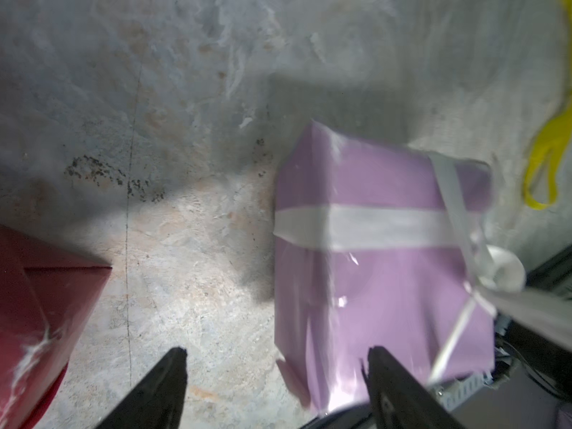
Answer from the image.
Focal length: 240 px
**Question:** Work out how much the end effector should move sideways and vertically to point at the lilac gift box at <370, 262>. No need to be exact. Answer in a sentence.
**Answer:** Move 0.05 m right and 0.01 m up to align with the lilac gift box at <370, 262>.

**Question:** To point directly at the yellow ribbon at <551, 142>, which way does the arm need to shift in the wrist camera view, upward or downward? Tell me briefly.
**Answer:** Up, in its own frame.

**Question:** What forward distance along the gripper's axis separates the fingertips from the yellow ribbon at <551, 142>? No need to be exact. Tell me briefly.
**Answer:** That'd be 0.25 m.

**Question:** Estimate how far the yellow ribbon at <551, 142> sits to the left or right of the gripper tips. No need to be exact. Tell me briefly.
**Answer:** Close to 0.35 m right.

